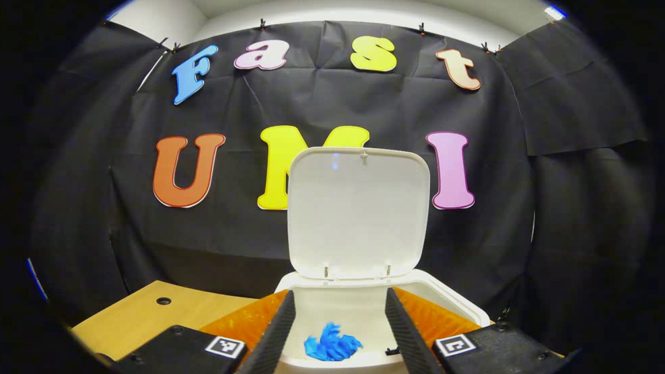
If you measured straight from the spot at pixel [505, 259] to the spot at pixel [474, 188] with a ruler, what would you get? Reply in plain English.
I'd say 12.9 inches.
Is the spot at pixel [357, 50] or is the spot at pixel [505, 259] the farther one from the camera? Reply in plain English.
The farther one is the spot at pixel [357, 50].
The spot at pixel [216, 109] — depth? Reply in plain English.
Looks like 24.7 inches.
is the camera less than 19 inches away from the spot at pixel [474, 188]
No.
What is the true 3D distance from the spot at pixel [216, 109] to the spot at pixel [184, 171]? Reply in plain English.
Somewhere around 10.3 inches.
